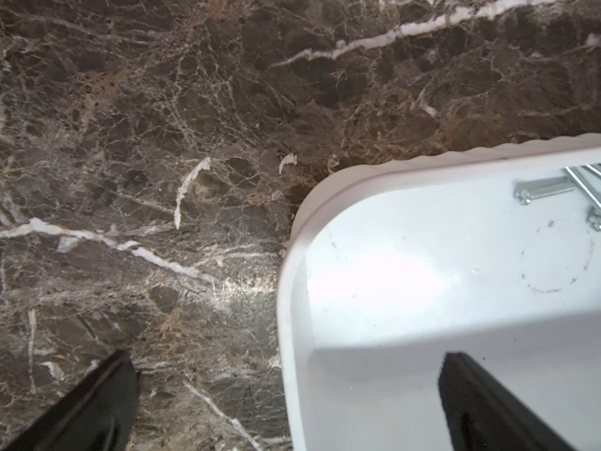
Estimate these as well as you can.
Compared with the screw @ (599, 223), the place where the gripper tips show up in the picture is lower.
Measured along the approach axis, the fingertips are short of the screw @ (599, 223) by 11 cm.
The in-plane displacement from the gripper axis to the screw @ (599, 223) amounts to 19 cm right and 2 cm down.
